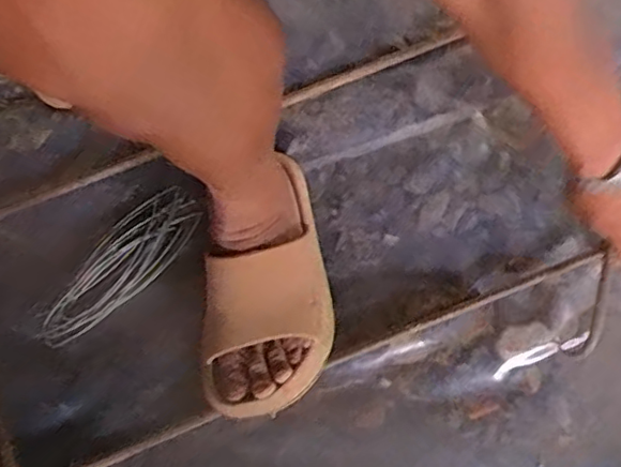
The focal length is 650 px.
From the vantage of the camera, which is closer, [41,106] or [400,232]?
[400,232]

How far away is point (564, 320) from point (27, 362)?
0.535 metres

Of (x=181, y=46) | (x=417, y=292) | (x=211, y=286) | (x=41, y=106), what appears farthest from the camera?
(x=41, y=106)

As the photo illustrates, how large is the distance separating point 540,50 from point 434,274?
1.043 ft

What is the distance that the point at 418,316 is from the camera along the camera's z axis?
0.636 metres

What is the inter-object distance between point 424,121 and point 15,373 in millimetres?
491

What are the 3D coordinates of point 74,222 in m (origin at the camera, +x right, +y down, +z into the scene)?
(-0.258, -0.012, 0.712)

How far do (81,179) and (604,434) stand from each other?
58.1 cm

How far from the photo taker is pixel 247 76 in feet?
1.058

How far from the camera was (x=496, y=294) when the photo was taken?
2.117 ft

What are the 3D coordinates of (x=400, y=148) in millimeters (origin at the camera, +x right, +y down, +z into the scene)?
(97, -92, 702)

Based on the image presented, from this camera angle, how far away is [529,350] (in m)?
0.619

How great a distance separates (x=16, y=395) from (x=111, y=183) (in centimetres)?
23.6

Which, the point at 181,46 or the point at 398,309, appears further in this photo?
the point at 398,309

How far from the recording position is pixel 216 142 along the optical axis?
35.5cm

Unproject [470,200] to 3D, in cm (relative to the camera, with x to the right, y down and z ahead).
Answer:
(16.7, -3.4, 68.2)

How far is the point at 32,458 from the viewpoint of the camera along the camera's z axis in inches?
24.12

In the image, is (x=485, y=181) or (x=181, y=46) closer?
(x=181, y=46)

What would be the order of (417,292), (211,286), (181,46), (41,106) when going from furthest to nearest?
(41,106) > (417,292) > (211,286) > (181,46)

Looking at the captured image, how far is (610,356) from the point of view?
62.8 centimetres

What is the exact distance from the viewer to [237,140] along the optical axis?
369 millimetres

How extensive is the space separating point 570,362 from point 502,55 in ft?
1.160

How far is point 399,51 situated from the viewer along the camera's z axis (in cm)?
72.3
